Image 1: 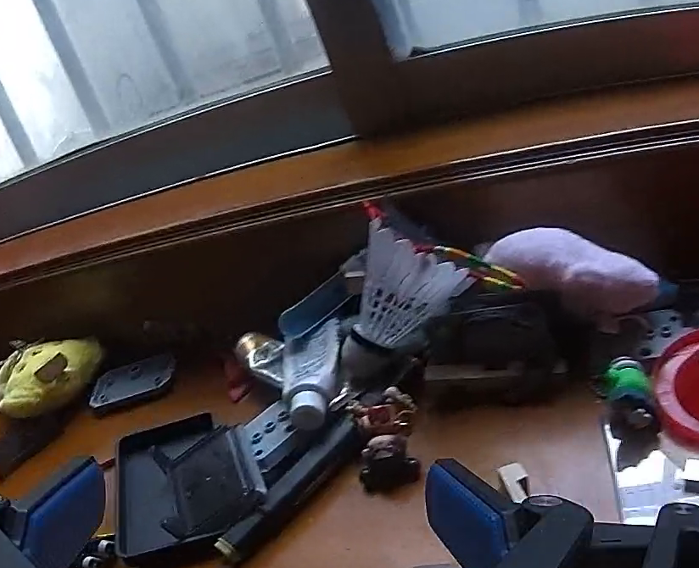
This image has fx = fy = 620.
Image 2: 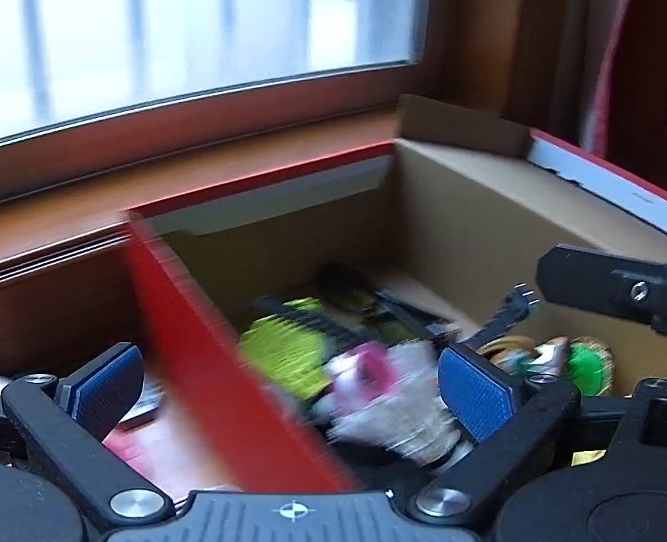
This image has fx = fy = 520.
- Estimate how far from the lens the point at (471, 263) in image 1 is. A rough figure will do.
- The camera is 32 cm from the point at (471, 263) in image 1.
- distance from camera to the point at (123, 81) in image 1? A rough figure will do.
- The camera is 62 cm from the point at (123, 81) in image 1.
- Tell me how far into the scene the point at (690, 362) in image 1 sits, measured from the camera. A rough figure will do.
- Maybe 28 cm.
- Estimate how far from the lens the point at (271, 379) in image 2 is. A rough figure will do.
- The point at (271, 379) in image 2 sits about 34 cm away.
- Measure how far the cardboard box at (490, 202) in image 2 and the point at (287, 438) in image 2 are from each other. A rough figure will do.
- 25 cm
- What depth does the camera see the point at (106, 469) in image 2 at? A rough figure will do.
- Approximately 7 cm.
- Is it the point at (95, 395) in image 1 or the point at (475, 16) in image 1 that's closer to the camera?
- The point at (95, 395) in image 1, by the look of it.
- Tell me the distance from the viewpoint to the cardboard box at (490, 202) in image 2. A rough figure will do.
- That's 38 cm.
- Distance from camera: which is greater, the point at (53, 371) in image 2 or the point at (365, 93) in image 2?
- The point at (365, 93) in image 2.
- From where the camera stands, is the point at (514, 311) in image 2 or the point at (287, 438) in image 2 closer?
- The point at (287, 438) in image 2 is closest.
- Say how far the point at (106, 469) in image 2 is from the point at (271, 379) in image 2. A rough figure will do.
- The distance is about 28 cm.
